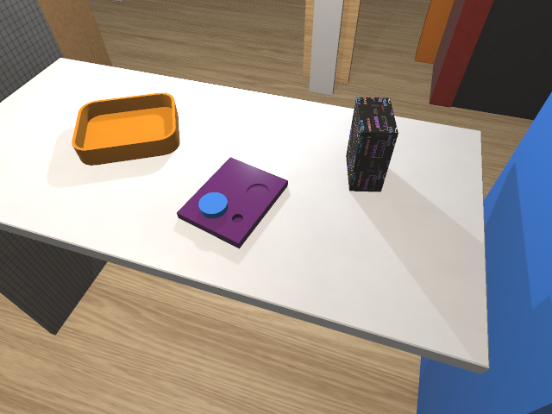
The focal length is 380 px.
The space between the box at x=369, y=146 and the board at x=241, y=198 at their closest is 4.5 in.
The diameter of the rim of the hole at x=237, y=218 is 0.8 in.
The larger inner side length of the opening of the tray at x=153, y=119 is 7.4 in.
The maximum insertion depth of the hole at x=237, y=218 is 0.4 in.
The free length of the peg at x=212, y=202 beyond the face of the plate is 0.5 in.
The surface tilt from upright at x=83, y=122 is 3°.
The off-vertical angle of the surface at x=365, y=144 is 0°.
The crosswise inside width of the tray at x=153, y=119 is 6.0 in.
